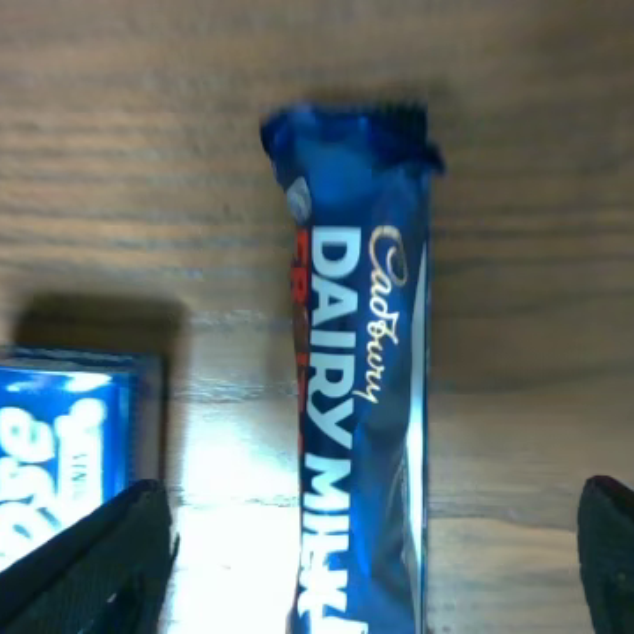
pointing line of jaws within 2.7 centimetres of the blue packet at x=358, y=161 No
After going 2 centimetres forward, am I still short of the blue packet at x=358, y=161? Yes
